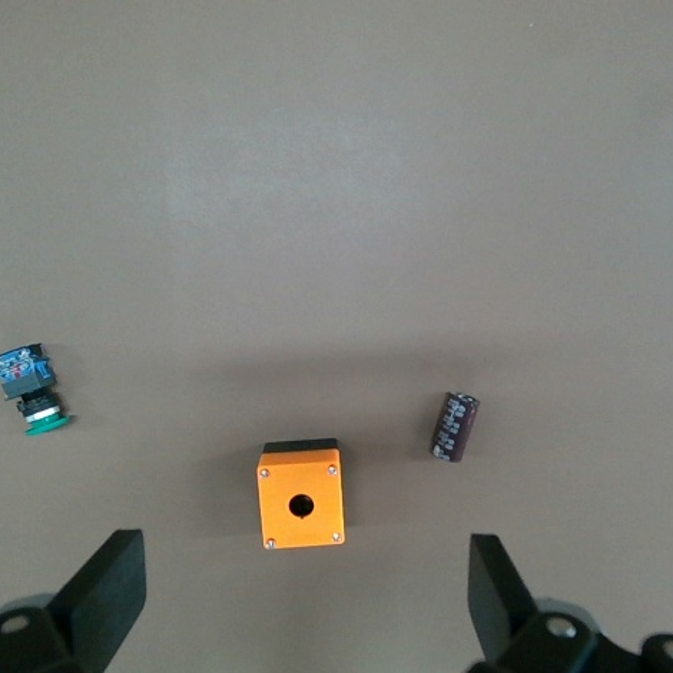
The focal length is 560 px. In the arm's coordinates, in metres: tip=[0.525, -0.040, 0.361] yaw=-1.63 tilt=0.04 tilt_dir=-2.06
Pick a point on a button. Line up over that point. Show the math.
Button: at (27, 391)
Spot straight below the gripper: (318, 357)
Error right in the image ≈ -0.258 m
Error up in the image ≈ -0.021 m
Image right, in the arm's axes = (cos(yaw), sin(yaw)) = (cos(-1.63), sin(-1.63)) = (-0.059, -0.998)
Image up, in the arm's axes = (-sin(yaw), cos(yaw)) = (0.998, -0.059)
Move = error right × image right + error up × image up = -0.258 × (-0.059, -0.998) + (-0.021) × (0.998, -0.059) = (-0.006, 0.259) m
Target = tip + move = (0.525, -0.040) + (-0.006, 0.259) = (0.519, 0.219) m
Distance to move = √((-0.006)² + 0.259²) = 0.259 m
Lined up before moving (within 0.02 m)? 0.259 ≥ 0.02, so no
